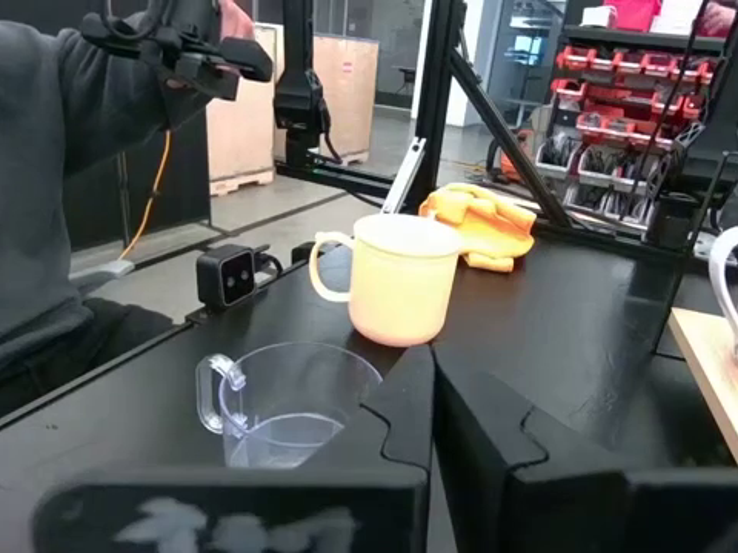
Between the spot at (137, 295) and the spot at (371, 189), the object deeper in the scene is the spot at (137, 295).
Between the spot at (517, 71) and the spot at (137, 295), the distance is 3.65 m.
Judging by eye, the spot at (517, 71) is 4.33 m from the camera.
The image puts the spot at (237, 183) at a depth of 3.59 m.
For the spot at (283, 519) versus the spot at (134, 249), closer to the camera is the spot at (283, 519).
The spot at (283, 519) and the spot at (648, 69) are 2.43 m apart.
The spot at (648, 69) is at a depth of 2.00 m.
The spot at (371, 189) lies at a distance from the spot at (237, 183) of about 2.93 m.
